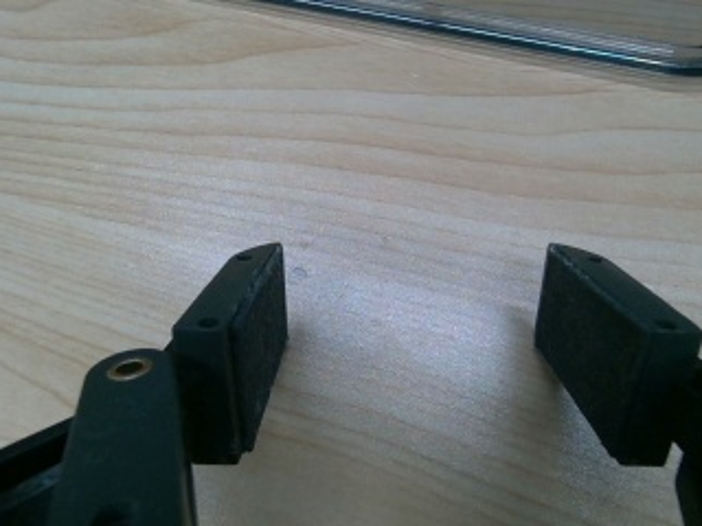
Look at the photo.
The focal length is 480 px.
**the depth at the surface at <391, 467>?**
3.6 in

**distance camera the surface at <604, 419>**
2.7 in

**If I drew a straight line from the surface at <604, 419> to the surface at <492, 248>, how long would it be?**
2.1 in

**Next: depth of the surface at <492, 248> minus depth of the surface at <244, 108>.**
-1.1 in

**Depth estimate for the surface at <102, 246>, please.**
4.8 in

